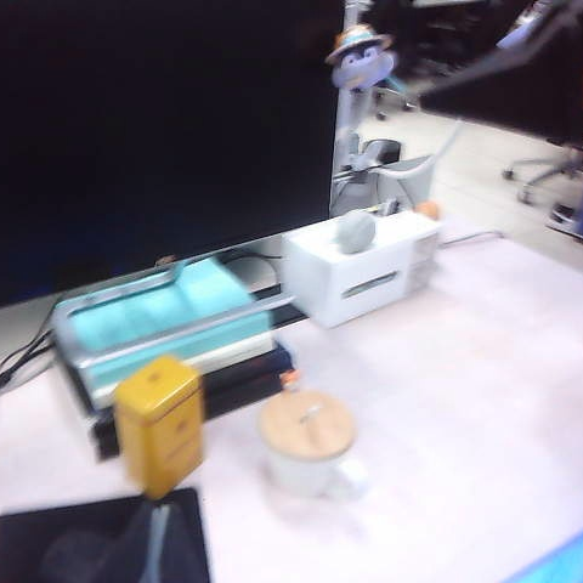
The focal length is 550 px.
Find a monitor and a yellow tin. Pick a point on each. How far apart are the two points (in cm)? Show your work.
Monitor: pixel (66, 145), depth ≈ 57.5 cm
Yellow tin: pixel (158, 401), depth ≈ 55.5 cm
Gap in the image plane ≈ 28.1 cm
Depth gap = 57.5 - 55.5 = 2.0 cm
Total distance = √(gap in the image plane² + depth gap²) = √(28.1² + 2.0²) = 28.2 cm
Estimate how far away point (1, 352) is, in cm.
84.9
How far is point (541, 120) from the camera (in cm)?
29.1
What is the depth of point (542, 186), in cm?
310.8
